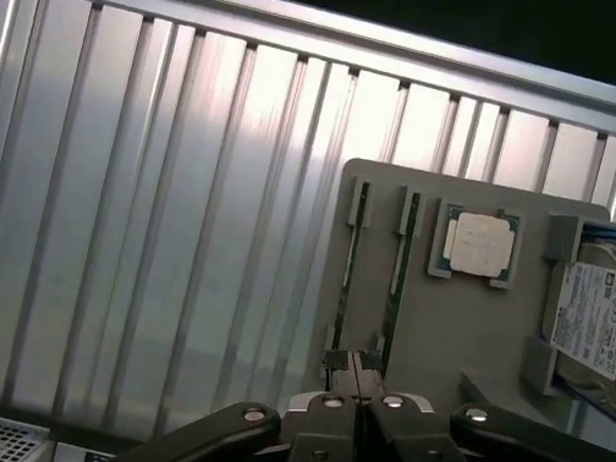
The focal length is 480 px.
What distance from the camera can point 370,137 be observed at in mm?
366

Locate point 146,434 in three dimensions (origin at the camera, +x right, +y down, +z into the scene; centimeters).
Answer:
(-12.4, 15.6, 37.1)

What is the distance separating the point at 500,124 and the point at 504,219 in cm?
7.7

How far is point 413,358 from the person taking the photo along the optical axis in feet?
1.183

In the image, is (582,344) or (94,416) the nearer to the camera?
(582,344)

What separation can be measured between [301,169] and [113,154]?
0.144 metres

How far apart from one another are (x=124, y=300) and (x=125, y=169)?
10.0 centimetres

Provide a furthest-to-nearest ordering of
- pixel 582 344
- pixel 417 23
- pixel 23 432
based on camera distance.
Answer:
pixel 417 23
pixel 23 432
pixel 582 344

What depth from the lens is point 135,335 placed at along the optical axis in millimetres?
372

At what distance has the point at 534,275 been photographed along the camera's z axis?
359 millimetres

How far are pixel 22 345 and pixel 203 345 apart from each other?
13.9 cm

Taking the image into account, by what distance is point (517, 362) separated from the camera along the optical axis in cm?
36.1

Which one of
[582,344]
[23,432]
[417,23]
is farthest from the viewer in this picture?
[417,23]

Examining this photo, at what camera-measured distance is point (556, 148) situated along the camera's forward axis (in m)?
0.365

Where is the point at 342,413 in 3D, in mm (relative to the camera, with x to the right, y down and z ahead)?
(7, 39, 103)

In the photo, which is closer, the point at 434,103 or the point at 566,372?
the point at 566,372

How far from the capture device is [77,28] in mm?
366

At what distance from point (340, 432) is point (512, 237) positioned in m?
0.293

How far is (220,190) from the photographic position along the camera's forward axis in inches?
14.61

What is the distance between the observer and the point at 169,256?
37.0cm

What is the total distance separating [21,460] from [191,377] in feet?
0.391

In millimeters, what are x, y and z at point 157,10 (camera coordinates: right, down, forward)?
(-114, -168, 363)

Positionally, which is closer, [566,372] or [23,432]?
[566,372]
